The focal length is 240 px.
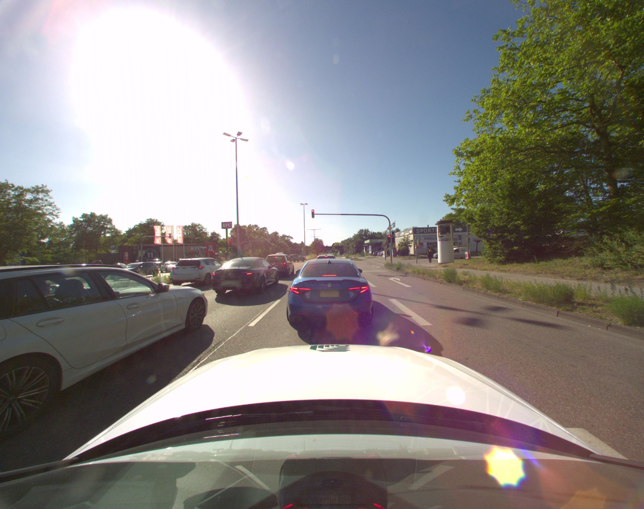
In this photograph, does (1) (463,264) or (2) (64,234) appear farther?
(2) (64,234)

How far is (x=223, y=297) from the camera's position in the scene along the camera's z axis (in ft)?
29.0

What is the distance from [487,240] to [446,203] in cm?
1105

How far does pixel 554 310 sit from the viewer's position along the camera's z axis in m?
5.84

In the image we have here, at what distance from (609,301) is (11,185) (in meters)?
35.4

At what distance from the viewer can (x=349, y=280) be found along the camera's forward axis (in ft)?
15.4

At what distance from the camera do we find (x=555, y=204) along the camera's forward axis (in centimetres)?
1121

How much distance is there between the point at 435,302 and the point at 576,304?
3131 millimetres

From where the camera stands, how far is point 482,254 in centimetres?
1615

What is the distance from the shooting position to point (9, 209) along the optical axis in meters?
18.6

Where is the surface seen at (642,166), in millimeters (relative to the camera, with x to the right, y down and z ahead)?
(13359, -3598, 10195)

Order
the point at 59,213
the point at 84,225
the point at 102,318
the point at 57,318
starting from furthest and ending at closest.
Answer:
the point at 84,225 > the point at 59,213 > the point at 102,318 > the point at 57,318

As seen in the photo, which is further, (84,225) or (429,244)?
(84,225)

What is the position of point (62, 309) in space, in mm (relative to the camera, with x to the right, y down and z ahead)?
(-2805, 589, 2562)

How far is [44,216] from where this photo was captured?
21.0 m

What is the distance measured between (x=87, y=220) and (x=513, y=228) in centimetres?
10476

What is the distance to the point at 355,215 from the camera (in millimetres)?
25010

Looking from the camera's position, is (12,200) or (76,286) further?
(12,200)

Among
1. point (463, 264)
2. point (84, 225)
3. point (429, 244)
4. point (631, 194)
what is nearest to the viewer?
point (631, 194)

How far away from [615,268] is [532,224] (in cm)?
428

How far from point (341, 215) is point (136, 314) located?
22.3 metres

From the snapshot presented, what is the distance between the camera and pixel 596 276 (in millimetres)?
9044

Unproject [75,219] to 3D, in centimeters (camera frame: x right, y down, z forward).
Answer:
(-8008, -1061, 7682)
